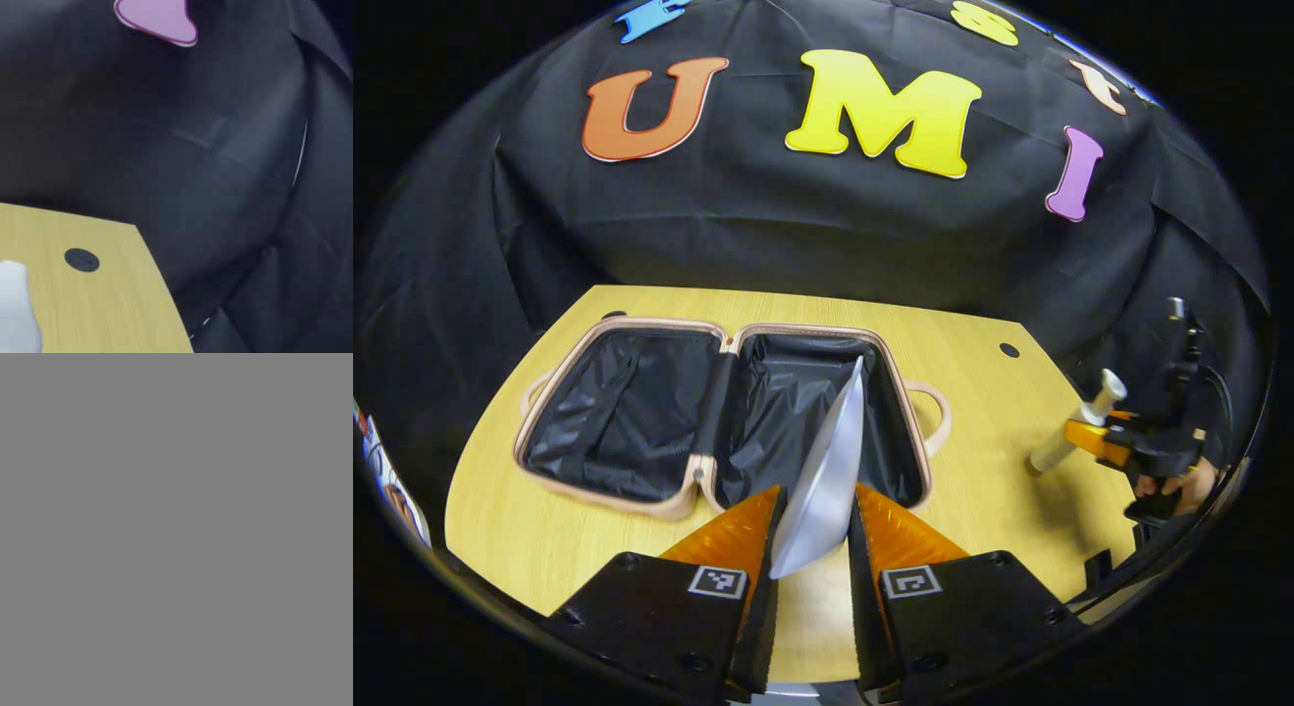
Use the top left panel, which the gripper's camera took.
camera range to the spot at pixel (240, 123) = 0.74m
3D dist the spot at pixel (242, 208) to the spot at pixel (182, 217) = 0.15m
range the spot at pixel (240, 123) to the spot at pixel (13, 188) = 0.48m
